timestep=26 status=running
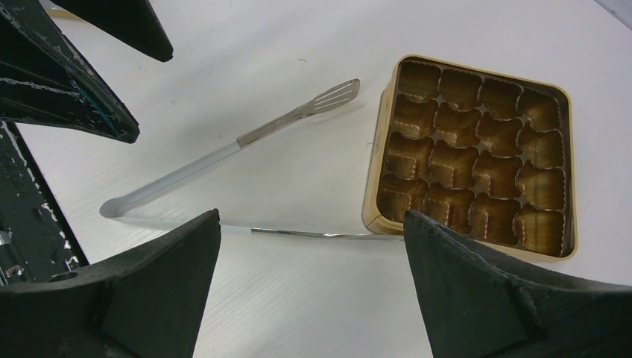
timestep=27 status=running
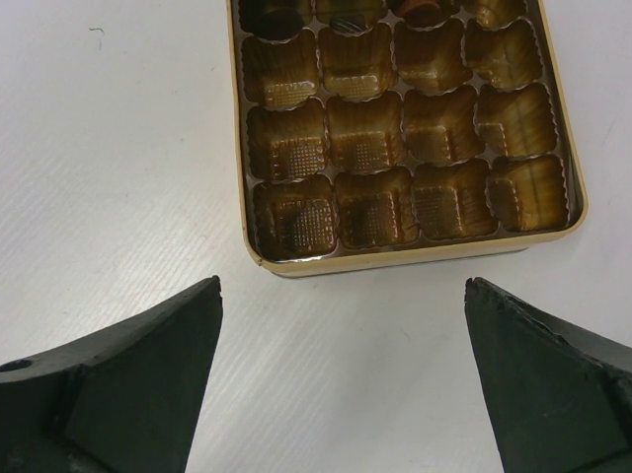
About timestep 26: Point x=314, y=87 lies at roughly 38.0 centimetres from the camera.
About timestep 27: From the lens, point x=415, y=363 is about 26.0 centimetres away.
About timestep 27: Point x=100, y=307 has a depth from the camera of 27.2 centimetres.
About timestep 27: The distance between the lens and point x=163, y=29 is 30.4 centimetres.
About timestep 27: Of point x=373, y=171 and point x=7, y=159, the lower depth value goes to point x=373, y=171.
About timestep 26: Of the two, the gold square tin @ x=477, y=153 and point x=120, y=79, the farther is point x=120, y=79.
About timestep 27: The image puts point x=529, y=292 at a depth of 26.5 centimetres.
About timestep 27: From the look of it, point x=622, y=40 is 29.5 centimetres from the camera.
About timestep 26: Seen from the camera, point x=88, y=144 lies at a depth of 34.5 centimetres.
